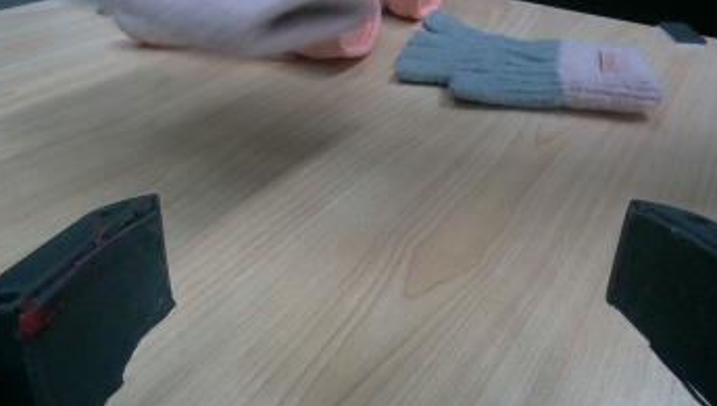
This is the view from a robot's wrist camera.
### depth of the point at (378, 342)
Roughly 14.6 centimetres from the viewpoint.

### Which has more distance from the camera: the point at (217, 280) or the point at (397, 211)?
I'd go with the point at (397, 211).

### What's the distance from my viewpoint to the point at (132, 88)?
The point at (132, 88) sits about 28.4 centimetres away.

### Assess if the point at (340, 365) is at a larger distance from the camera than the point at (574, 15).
Nope.

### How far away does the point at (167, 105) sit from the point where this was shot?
It's roughly 26.7 centimetres from the lens.

